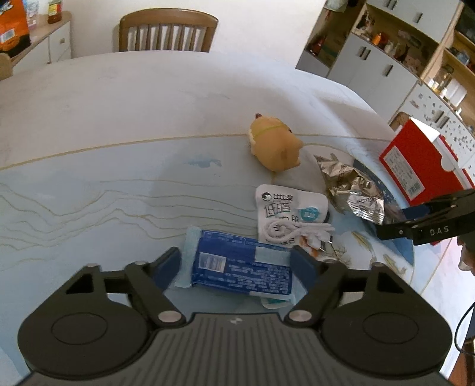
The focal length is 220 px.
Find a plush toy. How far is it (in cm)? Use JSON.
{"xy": [276, 145], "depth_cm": 21.5}
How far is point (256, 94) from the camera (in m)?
0.352
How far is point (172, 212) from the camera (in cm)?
18.4
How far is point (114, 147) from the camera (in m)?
0.207
